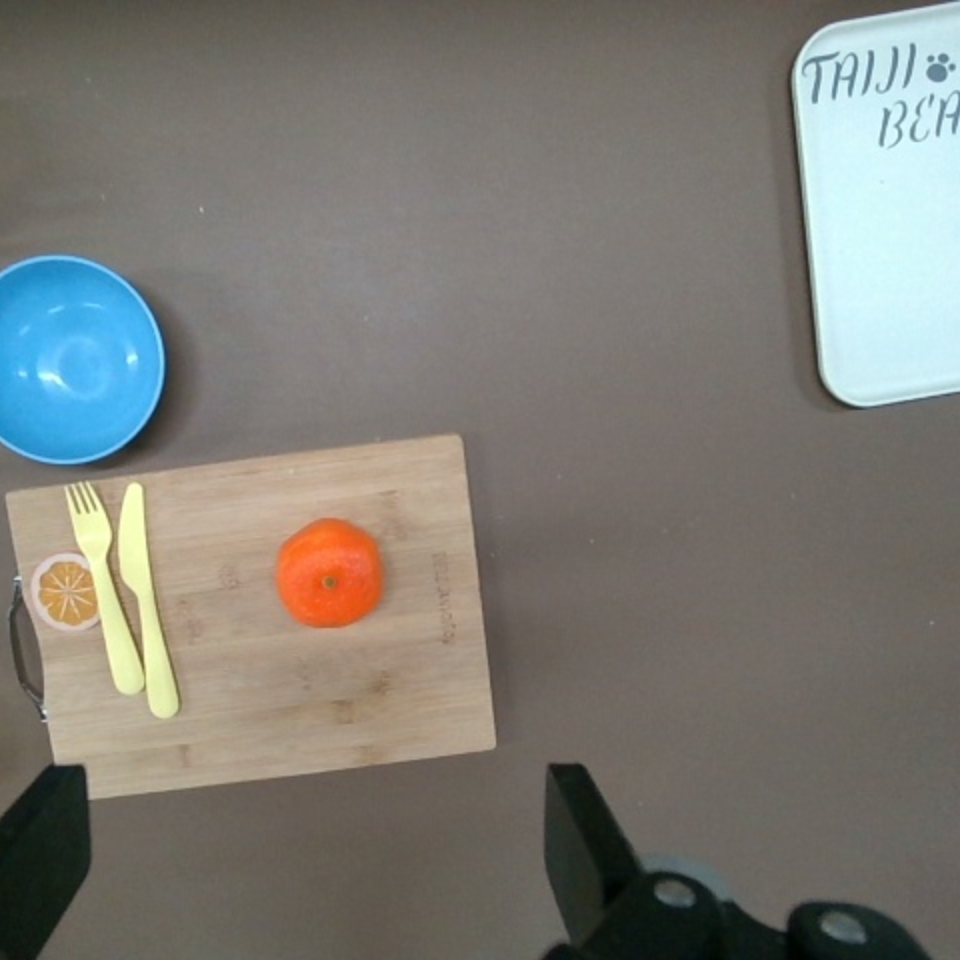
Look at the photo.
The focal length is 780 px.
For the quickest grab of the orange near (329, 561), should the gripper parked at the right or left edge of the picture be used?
left

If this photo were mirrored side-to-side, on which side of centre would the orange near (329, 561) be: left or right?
right

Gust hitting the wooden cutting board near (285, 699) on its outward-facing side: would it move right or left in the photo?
right

